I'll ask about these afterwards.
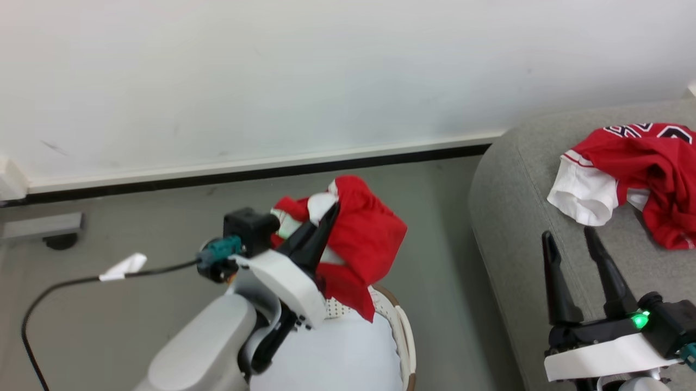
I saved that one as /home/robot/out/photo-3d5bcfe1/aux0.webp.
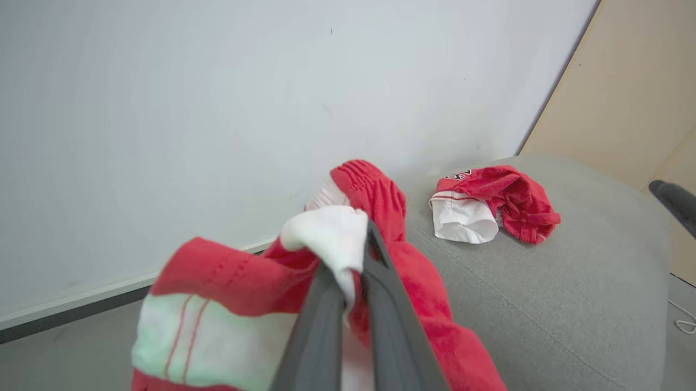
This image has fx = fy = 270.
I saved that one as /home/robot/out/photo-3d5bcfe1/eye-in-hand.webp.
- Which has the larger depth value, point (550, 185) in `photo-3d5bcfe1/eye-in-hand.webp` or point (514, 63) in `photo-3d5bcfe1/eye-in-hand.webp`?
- Point (514, 63) in `photo-3d5bcfe1/eye-in-hand.webp`
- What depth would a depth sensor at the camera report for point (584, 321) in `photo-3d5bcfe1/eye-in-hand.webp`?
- Around 36.4 centimetres
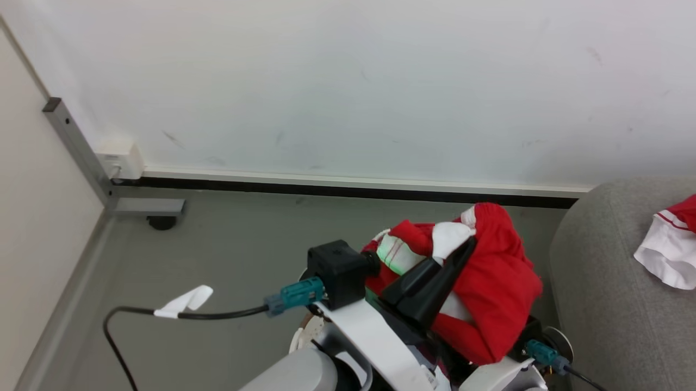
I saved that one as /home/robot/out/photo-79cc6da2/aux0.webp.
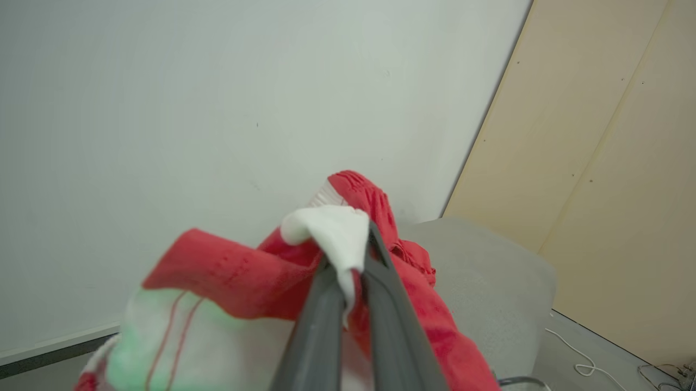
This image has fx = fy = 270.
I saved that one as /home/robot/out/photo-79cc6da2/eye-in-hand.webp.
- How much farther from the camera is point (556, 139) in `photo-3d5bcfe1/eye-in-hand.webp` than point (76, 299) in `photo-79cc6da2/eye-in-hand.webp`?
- 79.4 centimetres
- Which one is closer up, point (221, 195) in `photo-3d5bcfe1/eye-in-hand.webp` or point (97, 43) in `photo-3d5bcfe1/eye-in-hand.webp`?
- Point (97, 43) in `photo-3d5bcfe1/eye-in-hand.webp`
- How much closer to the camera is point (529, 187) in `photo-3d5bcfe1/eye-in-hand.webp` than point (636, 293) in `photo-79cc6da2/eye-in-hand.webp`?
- 73.8 centimetres
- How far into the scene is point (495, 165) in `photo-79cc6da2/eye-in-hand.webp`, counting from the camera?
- Around 147.6 centimetres
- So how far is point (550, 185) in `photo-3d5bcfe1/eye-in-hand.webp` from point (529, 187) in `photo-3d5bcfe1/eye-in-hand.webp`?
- Around 34.3 centimetres
